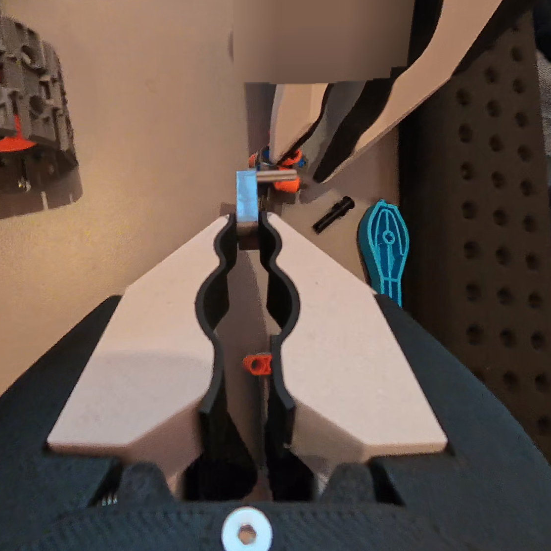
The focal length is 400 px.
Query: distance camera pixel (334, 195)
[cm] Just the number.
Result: 20.5
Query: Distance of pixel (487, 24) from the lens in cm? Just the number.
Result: 14.7
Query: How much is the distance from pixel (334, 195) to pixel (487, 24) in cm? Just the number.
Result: 9.0
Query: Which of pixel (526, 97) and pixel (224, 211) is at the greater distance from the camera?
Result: pixel (526, 97)
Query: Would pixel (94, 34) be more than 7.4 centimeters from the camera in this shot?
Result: yes
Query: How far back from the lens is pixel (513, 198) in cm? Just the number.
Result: 23.0
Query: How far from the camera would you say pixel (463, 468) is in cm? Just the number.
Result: 6.4
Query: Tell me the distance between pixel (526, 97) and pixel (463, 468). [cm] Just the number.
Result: 25.8
